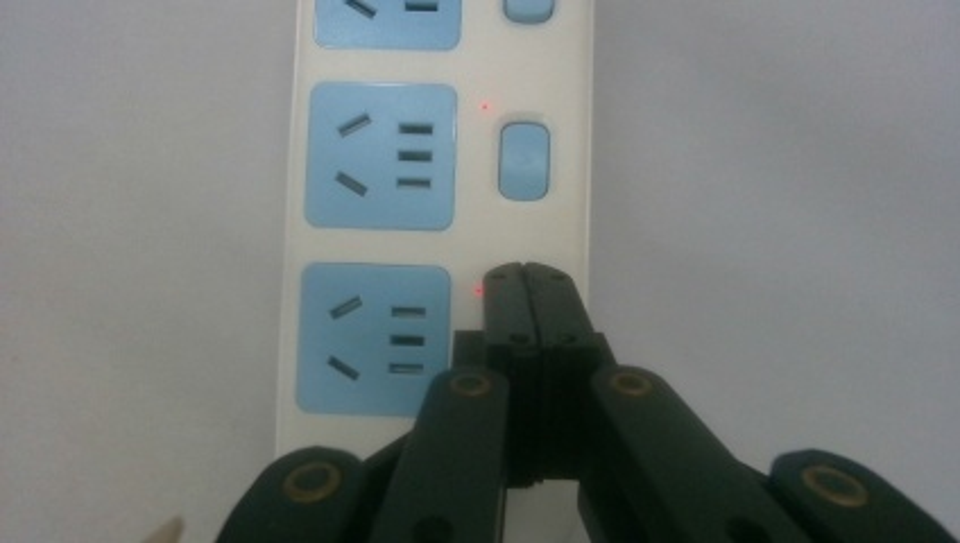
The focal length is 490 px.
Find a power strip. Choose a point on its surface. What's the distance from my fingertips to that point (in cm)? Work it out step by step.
Where the fingertips would meet: pixel (518, 299), depth ≈ 11.2 cm
Power strip: pixel (438, 177), depth ≈ 11.3 cm
Ahead = object depth − fingertip depth = 11.3 − 11.2 = 0.1 cm
Right of the fingertips ≈ -1.8 cm
Down from the fingertips ≈ -2.8 cm
Distance = √(ahead² + right² + down²) = √(0.1² + (-1.8)² + (-2.8)²) = 3.3 cm
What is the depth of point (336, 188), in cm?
11.3
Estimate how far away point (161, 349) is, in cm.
14.1
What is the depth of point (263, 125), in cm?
14.3
